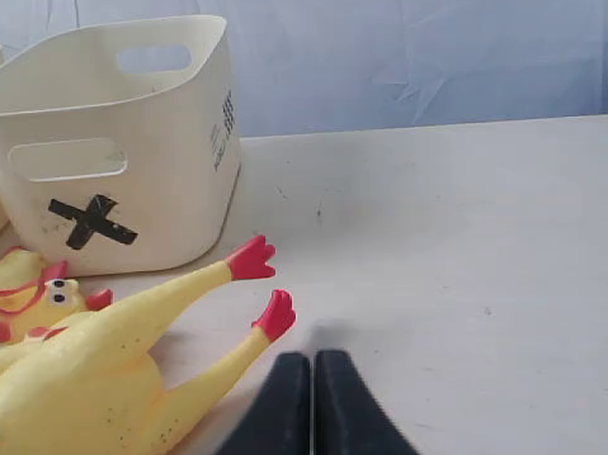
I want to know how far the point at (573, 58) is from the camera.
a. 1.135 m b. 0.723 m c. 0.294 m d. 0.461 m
b
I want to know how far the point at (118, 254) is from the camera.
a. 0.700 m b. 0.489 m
b
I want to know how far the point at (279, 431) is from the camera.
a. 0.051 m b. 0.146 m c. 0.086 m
c
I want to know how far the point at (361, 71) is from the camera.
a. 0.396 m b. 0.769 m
b
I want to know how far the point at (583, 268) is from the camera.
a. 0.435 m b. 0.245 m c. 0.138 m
a
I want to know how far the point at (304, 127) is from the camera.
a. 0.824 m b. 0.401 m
a
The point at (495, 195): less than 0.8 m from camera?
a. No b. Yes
b
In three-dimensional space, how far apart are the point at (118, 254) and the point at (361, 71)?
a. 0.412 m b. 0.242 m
a
